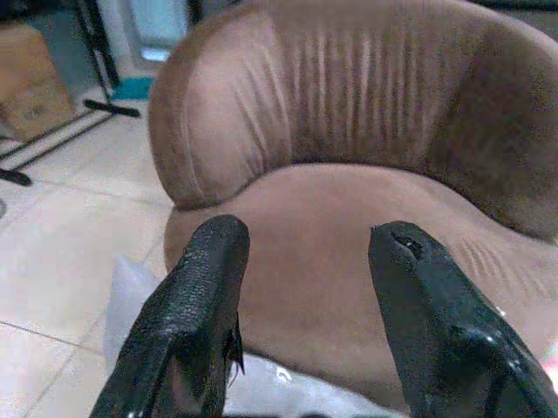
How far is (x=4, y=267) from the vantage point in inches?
42.71

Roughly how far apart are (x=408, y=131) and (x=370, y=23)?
247mm

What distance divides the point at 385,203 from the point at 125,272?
515 millimetres

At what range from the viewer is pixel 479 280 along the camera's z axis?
0.583 meters

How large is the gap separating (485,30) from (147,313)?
877 mm

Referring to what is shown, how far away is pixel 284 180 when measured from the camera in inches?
32.09

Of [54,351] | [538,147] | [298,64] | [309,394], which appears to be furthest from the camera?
[54,351]

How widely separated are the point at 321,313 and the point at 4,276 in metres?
1.034

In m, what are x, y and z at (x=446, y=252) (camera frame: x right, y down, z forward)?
(0.034, 0.009, 0.074)

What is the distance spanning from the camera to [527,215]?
2.226ft

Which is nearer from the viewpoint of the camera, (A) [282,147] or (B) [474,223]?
(B) [474,223]

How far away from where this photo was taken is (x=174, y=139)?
0.639 metres

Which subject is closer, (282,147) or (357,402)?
(357,402)

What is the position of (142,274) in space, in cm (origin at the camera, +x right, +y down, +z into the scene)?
(-24.4, 11.5, 61.9)

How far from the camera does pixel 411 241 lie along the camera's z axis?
0.080 metres

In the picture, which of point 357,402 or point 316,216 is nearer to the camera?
point 357,402

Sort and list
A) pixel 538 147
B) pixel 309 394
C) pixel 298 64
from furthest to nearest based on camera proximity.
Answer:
pixel 298 64 → pixel 538 147 → pixel 309 394

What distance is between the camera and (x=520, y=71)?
669mm

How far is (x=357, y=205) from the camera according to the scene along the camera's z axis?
72.2 centimetres

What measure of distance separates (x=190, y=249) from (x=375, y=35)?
81.8cm

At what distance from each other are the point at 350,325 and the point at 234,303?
1.619 ft

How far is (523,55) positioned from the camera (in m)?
0.674

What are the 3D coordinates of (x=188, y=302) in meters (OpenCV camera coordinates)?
(-0.016, 0.016, 0.062)
